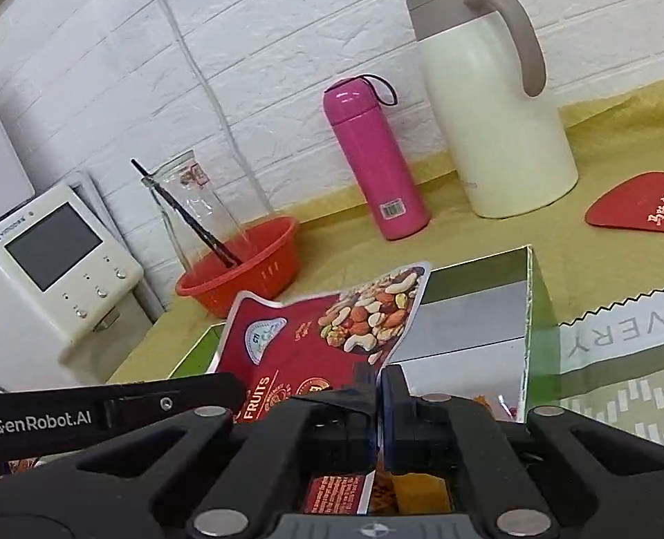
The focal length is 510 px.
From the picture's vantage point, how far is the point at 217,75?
67.4 cm

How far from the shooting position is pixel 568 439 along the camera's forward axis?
74mm

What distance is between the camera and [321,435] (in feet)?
0.30

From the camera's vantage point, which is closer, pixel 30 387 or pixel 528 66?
pixel 528 66

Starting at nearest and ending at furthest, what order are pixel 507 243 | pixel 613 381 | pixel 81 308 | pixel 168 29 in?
1. pixel 613 381
2. pixel 507 243
3. pixel 168 29
4. pixel 81 308

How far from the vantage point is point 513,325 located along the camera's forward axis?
328mm

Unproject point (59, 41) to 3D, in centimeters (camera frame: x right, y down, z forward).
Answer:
(-46.4, -37.1, 71.3)

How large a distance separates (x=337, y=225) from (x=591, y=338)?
18.10 inches

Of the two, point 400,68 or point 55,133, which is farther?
point 55,133

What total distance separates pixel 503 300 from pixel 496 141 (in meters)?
0.24

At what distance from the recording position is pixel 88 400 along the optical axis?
126 millimetres

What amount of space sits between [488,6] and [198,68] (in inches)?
16.28

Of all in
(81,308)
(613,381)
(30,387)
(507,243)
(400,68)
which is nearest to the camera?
(613,381)

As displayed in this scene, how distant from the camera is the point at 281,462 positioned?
0.240ft

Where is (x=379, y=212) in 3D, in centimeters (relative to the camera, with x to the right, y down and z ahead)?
(5.7, -6.9, 61.9)

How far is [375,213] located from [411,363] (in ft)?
0.95

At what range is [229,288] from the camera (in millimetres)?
609

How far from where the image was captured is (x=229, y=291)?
2.009ft

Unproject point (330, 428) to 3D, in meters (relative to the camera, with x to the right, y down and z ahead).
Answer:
(-0.001, 0.030, 0.095)

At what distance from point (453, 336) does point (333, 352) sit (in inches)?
6.92

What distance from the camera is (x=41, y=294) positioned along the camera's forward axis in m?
0.68

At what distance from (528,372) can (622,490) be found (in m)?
0.17

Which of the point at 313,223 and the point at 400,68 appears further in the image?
the point at 313,223
